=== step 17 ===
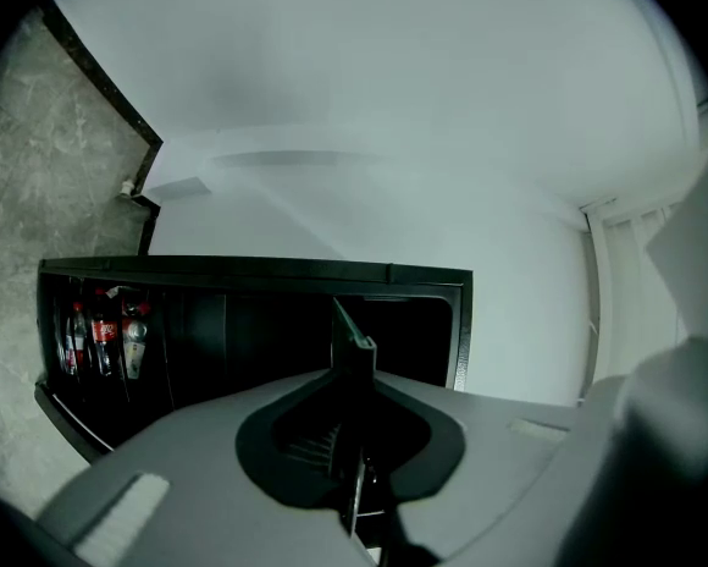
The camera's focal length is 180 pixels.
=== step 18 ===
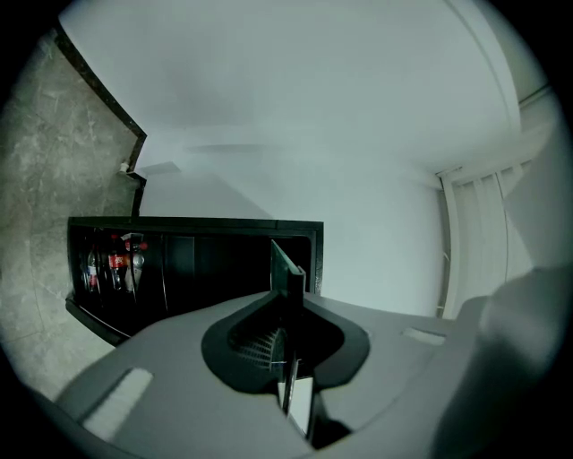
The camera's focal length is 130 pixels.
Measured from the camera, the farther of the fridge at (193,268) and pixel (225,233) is the fridge at (193,268).
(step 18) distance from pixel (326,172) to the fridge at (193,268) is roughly 33 inches
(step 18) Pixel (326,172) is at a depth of 29 inches.
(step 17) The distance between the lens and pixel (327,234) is 23 inches.
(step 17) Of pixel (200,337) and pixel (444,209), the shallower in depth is pixel (200,337).
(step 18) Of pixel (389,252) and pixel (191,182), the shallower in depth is pixel (191,182).
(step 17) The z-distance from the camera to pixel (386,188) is 24 inches.
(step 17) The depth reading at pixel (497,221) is 26 inches.
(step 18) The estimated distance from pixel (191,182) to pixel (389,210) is 49 inches.
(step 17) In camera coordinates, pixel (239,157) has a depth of 21 inches.
